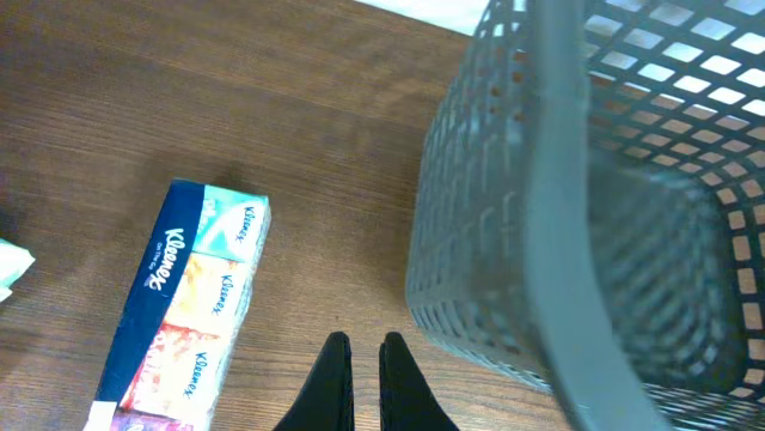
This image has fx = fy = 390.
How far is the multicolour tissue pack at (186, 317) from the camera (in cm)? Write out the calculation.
Physical size ~ 7.6 cm
Opposite edges: (128, 298), (236, 333)
Size in the image = sqrt((236 - 128)**2 + (333 - 298)**2) = 114 px
Depth = focal length * physical size / size in the image = 390 * 7.6 / 114 = 26.0 cm
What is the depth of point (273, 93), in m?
0.394
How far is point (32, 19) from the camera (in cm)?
35.8
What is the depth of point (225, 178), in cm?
35.8
